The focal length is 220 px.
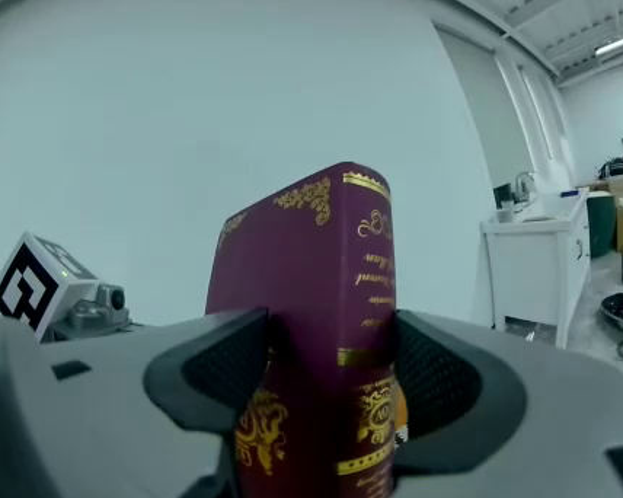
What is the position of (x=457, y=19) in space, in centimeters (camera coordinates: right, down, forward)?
(133.3, -205.4, 106.0)

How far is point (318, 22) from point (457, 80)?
1.021 metres

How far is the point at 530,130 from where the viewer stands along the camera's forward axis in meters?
1.542

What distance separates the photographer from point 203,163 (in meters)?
0.698

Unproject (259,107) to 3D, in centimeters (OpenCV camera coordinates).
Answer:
(-21.1, -53.6, 72.5)

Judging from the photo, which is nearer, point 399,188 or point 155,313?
point 155,313

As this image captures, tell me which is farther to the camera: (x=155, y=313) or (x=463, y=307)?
(x=463, y=307)

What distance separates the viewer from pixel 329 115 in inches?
31.57

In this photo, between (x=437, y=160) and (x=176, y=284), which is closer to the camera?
(x=176, y=284)

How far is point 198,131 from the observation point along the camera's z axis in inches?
26.68

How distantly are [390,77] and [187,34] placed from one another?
1.008 m

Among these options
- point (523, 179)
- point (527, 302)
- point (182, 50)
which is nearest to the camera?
point (182, 50)

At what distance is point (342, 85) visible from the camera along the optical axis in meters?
0.804

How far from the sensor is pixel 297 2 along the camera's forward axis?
69.4cm

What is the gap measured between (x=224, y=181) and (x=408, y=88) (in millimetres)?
1045

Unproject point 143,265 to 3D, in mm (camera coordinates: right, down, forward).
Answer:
(-577, 78, 677)

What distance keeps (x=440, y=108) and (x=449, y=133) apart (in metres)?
0.160

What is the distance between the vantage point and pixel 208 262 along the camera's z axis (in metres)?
0.739

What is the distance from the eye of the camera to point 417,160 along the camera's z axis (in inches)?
36.81

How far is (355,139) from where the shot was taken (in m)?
0.841

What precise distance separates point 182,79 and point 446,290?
5.045 feet

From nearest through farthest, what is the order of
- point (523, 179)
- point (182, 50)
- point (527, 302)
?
point (182, 50) < point (527, 302) < point (523, 179)

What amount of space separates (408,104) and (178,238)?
121.0 cm
